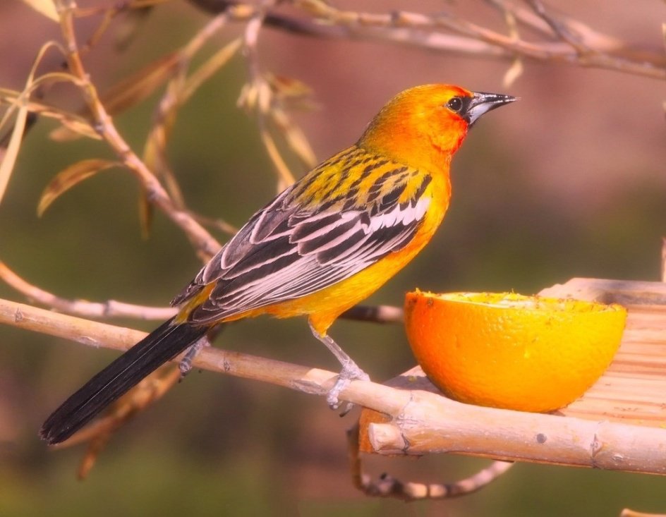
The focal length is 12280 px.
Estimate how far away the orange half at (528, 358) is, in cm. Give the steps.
Opposite edges: (404, 320), (620, 345)
Physical size ~ 7.3 cm
Size in pixels = sqrt((620 - 404)**2 + (345 - 320)**2) = 217 px
Distance = focal length * physical size / size in pixels = 12280 * 7.3 / 217 = 413.1 cm
